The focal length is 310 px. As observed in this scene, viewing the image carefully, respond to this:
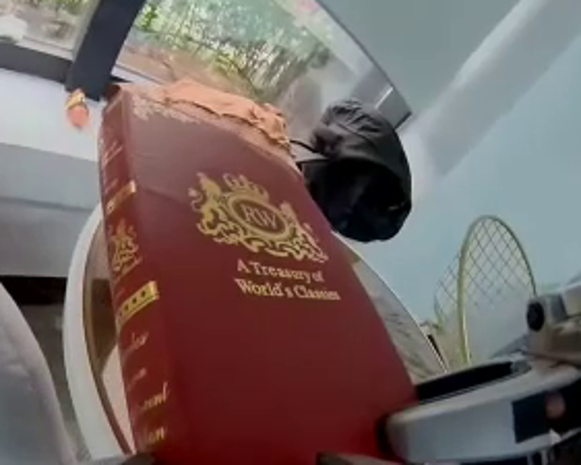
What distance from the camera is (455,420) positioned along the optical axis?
116mm

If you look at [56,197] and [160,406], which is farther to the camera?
[56,197]

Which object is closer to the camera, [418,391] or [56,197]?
[418,391]

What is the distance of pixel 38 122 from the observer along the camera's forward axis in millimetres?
396

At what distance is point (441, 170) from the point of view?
42.03 inches

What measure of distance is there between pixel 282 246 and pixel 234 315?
4.4cm

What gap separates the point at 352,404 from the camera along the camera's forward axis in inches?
4.64

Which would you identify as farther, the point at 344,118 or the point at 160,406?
the point at 344,118

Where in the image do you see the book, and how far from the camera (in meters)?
[226, 346], 0.098 meters

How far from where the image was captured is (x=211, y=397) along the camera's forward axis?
0.279 feet

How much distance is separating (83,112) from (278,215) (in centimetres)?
50.3

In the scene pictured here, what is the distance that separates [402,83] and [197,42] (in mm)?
625

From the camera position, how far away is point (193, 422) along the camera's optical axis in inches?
3.04

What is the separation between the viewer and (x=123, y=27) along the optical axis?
51.9 cm

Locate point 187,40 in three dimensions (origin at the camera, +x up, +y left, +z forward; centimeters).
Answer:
(60.7, 29.3, 90.3)

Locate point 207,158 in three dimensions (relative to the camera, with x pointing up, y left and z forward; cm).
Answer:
(3.6, 3.8, 14.5)

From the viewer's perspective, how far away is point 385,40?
79.9 centimetres

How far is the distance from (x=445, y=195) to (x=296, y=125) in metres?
0.582
